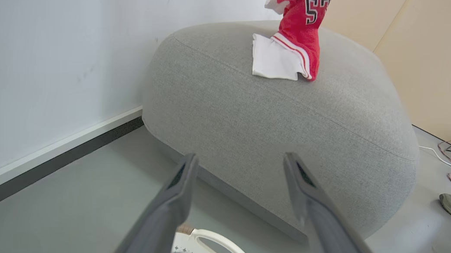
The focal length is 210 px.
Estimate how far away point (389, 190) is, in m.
0.335
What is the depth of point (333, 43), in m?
0.621
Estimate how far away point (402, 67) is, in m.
1.181
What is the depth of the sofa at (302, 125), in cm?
38.3
